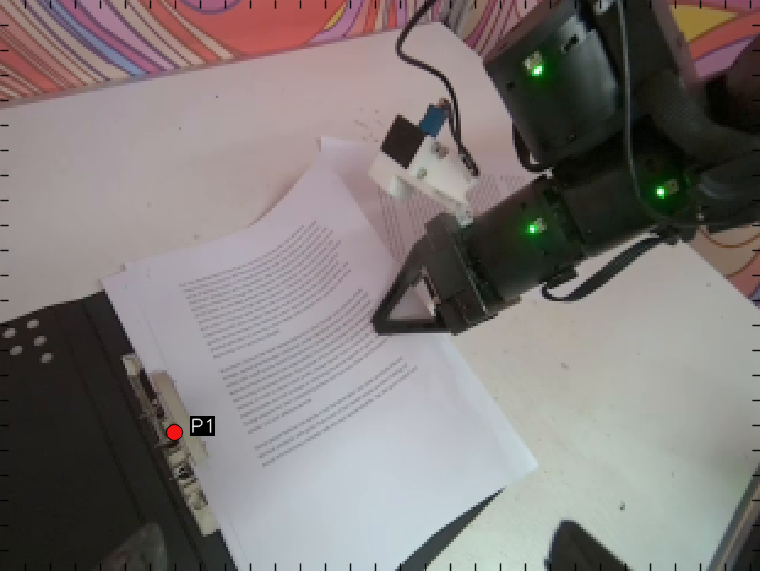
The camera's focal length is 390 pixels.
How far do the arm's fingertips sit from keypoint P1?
~0.223 metres
